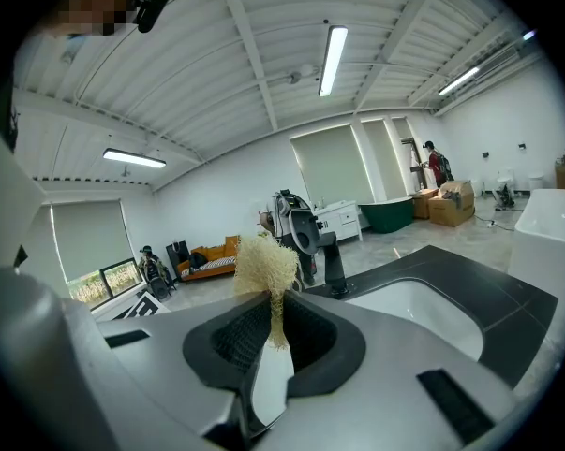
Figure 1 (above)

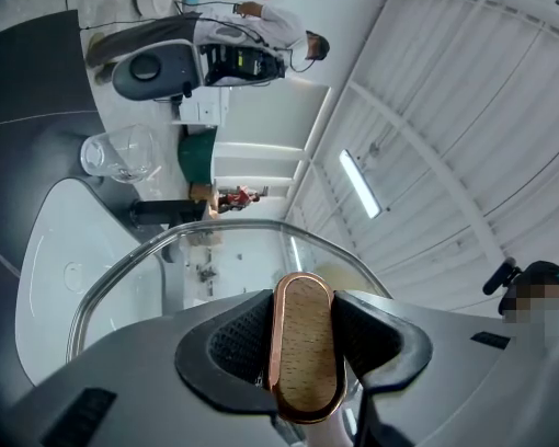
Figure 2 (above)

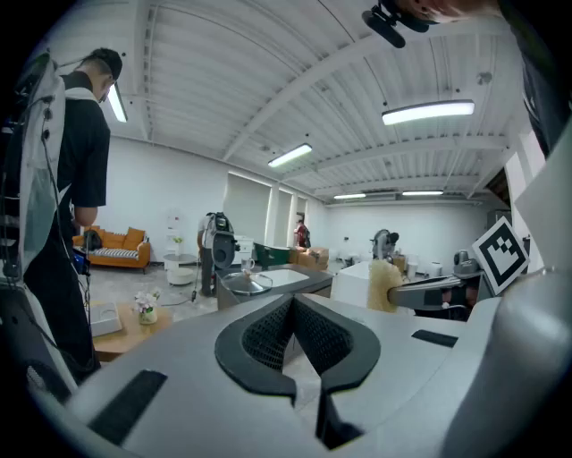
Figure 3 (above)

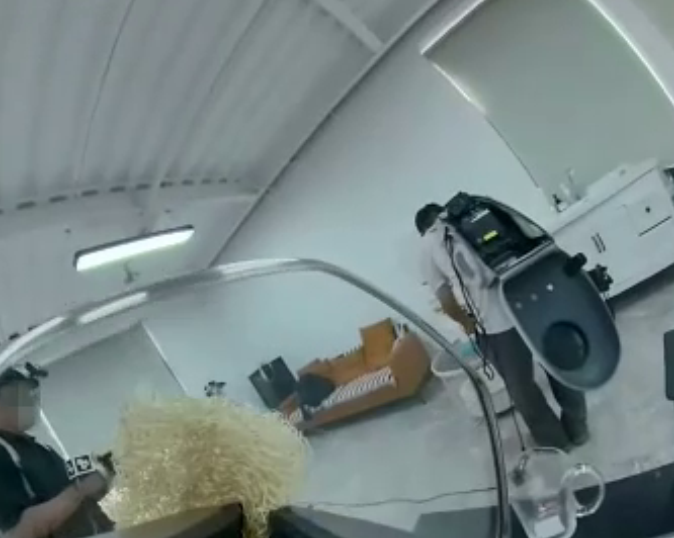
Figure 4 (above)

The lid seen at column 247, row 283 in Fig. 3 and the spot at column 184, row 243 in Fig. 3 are 9.5 ft apart.
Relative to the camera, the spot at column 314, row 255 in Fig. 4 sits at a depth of 11.3 ft.
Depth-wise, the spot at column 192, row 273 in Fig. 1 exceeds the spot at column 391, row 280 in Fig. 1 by 7.8 ft.
